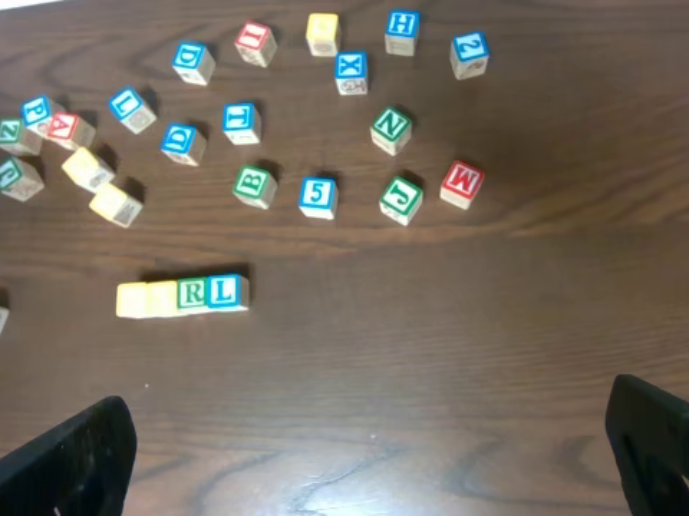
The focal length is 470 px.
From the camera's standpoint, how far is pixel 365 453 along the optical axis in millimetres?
413

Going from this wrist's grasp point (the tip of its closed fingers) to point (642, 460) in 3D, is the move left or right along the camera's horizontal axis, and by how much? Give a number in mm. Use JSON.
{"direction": "right", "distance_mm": 52}

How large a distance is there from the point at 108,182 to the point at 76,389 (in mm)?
216

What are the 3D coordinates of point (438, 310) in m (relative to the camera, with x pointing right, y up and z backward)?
(0.087, -0.048, -0.430)

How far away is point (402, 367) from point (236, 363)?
0.158 m

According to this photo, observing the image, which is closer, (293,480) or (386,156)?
(293,480)

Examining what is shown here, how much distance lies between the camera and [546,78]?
46.4 cm

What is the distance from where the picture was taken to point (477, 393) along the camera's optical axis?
40.9cm

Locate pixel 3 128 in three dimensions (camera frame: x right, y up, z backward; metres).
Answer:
(-0.367, 0.140, -0.508)

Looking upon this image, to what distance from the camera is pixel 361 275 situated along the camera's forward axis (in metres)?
0.447

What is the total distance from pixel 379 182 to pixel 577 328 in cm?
22.8

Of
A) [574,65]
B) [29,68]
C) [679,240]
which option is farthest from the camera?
[29,68]

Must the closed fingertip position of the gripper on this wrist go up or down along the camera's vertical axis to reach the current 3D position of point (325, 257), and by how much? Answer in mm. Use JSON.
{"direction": "up", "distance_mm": 35}

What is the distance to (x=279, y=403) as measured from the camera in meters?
0.433

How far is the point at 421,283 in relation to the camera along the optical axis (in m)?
0.437

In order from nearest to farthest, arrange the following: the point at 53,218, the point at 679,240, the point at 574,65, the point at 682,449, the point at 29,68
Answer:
the point at 682,449, the point at 679,240, the point at 574,65, the point at 53,218, the point at 29,68

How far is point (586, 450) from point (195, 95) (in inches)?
20.52

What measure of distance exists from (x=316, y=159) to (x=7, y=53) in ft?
1.365

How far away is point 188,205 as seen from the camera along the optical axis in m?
0.490

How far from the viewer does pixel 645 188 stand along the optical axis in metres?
0.425

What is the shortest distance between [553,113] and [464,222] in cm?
14.4

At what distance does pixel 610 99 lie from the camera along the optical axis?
44.9cm

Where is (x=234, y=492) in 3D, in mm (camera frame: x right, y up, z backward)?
(-99, -212, -422)

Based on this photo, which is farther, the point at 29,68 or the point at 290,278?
the point at 29,68

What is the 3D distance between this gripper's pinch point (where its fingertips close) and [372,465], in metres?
0.349

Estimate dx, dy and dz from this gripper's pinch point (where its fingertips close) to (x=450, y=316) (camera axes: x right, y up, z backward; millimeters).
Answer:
(95, -19, -332)

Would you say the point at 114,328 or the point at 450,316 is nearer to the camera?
the point at 450,316
